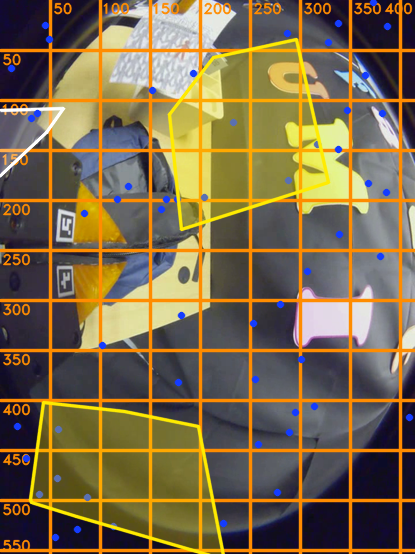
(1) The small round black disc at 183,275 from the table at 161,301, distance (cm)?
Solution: 12.8
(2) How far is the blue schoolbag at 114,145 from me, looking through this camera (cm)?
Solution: 30.1
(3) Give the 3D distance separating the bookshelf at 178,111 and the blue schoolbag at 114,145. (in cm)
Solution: 22.0
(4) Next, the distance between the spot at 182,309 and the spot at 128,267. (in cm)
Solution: 28.1
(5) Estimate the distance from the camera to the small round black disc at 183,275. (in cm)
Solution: 60.3
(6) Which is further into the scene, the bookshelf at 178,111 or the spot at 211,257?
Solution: spot at 211,257
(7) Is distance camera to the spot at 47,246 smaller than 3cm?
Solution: no
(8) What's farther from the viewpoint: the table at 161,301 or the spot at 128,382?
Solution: spot at 128,382
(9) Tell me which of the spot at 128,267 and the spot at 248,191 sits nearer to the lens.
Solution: spot at 128,267
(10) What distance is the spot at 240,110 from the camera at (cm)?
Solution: 55.8
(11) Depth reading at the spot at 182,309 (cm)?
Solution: 60.8
